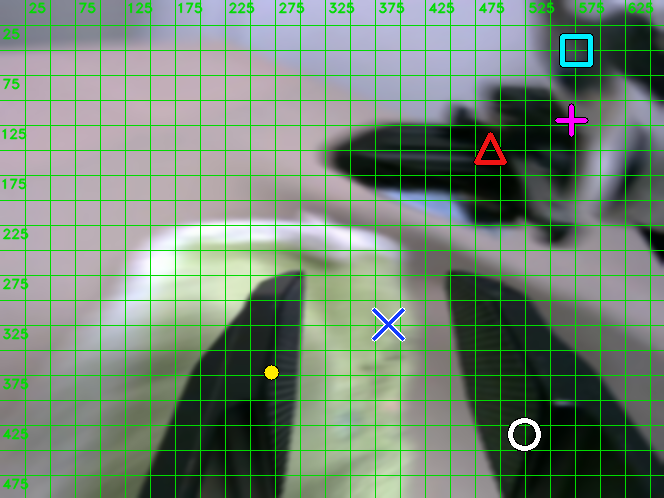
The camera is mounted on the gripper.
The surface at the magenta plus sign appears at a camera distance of 17 cm.
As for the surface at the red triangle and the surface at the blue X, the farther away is the surface at the blue X.
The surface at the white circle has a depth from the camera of 6 cm.
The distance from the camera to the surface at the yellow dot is 6 cm.
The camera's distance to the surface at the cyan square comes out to 15 cm.
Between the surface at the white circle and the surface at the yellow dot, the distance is 4 cm.
